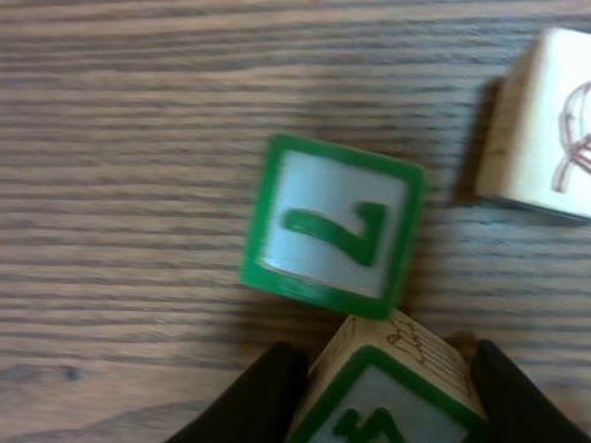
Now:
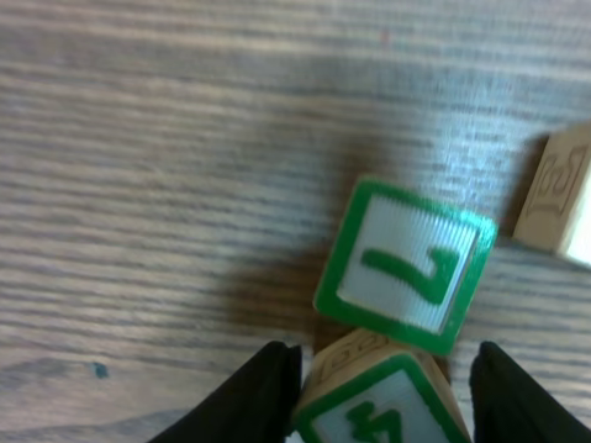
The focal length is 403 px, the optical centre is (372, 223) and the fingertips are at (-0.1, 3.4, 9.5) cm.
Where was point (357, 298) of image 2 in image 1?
[282, 264]
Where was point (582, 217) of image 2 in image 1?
[523, 154]
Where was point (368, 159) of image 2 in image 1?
[311, 128]
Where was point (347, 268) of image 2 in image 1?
[268, 232]
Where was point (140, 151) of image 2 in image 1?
[84, 147]
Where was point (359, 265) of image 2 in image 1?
[280, 229]
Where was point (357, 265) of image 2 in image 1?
[278, 229]
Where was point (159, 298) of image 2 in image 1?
[119, 294]
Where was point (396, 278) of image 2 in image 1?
[321, 239]
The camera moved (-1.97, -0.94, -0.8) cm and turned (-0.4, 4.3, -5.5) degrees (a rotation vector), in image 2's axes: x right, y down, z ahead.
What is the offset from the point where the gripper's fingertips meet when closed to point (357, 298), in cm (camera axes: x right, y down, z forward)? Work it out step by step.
In image 1: (282, 264)
Lens distortion: small
Corrected for the turn = (282, 264) rotated by (0.4, -4.3, 5.5) degrees = (246, 252)
Disparity in x = 246 - 357 = -111 px
Pixels from centre = 246 - 372 = -126 px
Depth = (focal length · move right - pixels from centre · move ahead) / disparity = (403 · (-1.97) - (-126) · (-0.8)) / (-111) = (-793.91 - 100.8) / (-111) = -894.71 / (-111) = 8.1 cm
Right of the camera = (x - centre x) · depth / focal length = (357 - 372) · 8.1 / 403 = -0.3 cm
Down from the camera = (y - centre y) · depth / focal length = (298 - 223) · 8.1 / 403 = 1.5 cm
From the fingertips = (right, down, depth) - fingertips = (-0.3, 1.5, 8.1) - (-0.1, 3.4, 9.5) = (-0.2, -1.9, -1.4) cm
Would closing now pinch that exact spot? no
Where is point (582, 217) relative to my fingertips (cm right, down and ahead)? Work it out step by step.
In image 1: (523, 154)
Lens distortion: small
Corrected for the turn = (523, 154) rotated by (0.4, -4.3, 5.5) degrees = (495, 166)
Disparity in x = 495 - 582 = -87 px
Pixels from centre = 495 - 372 = 123 px
Depth = (focal length · move right - pixels from centre · move ahead) / disparity = (403 · (-1.97) - 123 · (-0.8)) / (-87) = (-793.91 - (-98.4)) / (-87) = -695.51 / (-87) = 8.0 cm
Right of the camera = (x - centre x) · depth / focal length = (582 - 372) · 8.0 / 403 = 4.2 cm
Down from the camera = (y - centre y) · depth / focal length = (217 - 223) · 8.0 / 403 = -0.1 cm
From the fingertips = (right, down, depth) - fingertips = (4.2, -0.1, 8.0) - (-0.1, 3.4, 9.5) = (4.3, -3.5, -1.5) cm
Would closing now pinch that exact spot? no
